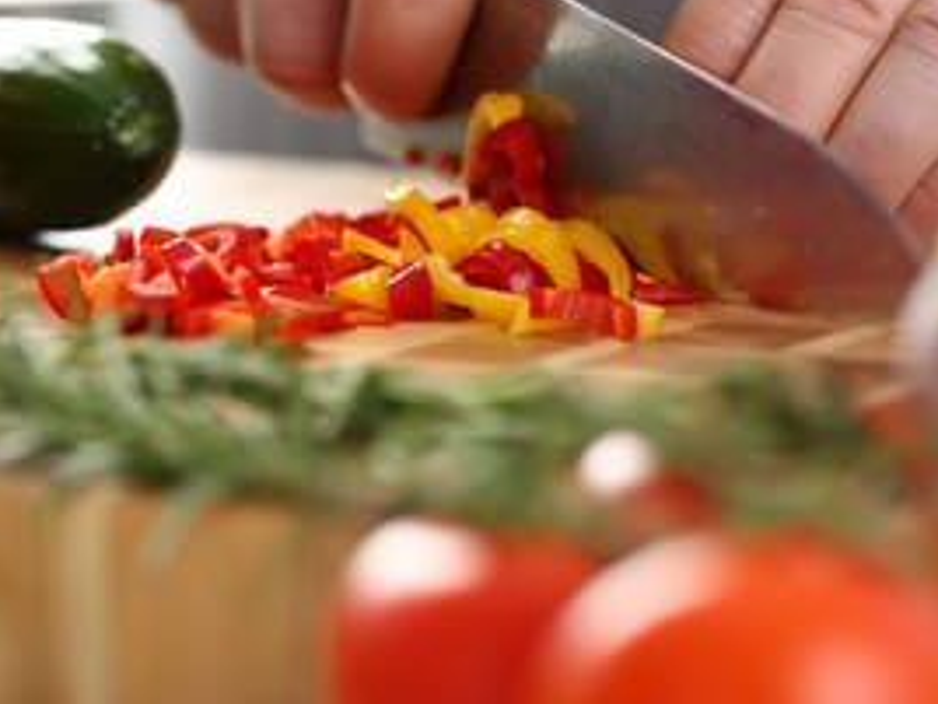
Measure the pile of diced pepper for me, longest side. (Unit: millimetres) Approx. 117 millimeters.
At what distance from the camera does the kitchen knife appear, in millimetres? Approx. 938 millimeters.
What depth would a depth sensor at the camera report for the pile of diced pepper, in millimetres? Approx. 940 millimeters.
